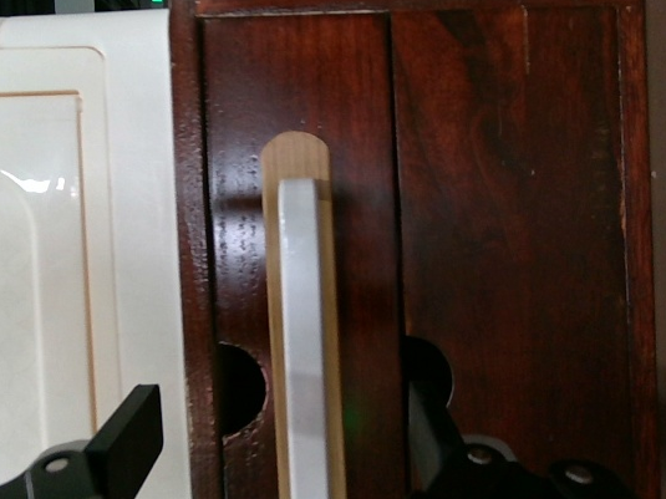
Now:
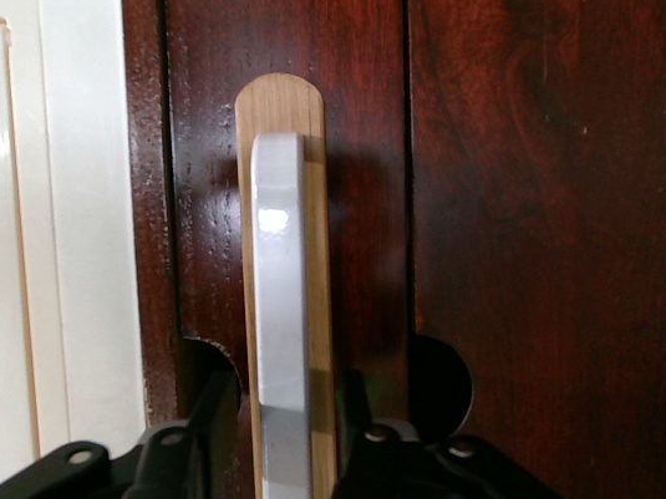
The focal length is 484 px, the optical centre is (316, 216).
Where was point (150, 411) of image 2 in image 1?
[190, 405]
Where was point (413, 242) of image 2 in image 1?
[402, 261]
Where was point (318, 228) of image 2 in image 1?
[327, 251]
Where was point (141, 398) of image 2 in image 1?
[183, 394]
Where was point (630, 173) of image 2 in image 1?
[569, 204]
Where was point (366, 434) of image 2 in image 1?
on the gripper
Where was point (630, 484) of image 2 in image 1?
[582, 455]
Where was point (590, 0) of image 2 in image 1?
[532, 74]
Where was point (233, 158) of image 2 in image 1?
[258, 197]
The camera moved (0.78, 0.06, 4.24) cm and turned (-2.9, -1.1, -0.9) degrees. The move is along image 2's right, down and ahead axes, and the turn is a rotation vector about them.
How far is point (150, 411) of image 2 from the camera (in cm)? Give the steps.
In image 1: (190, 405)
Lens distortion: small
Without the rotation = (190, 405) rotated by (2.9, 1.1, 0.9) degrees = (199, 375)
Parallax in x = 199 - 150 = 49 px
Pixels from centre = 199 - 316 = -117 px
Depth = (focal length · move right - pixels from centre · move ahead) / parallax = (484 · 0.78 - (-117) · 4.24) / 49 = (377.52 - (-496.08)) / 49 = 873.6 / 49 = 17.8 cm
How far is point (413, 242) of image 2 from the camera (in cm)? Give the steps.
In image 1: (402, 261)
Lens distortion: small
Without the rotation = (402, 261) rotated by (2.9, 1.1, 0.9) degrees = (411, 238)
Parallax in y = 238 - 242 = -4 px, too small to triangulate
Depth by eye ≈ 16.2 cm
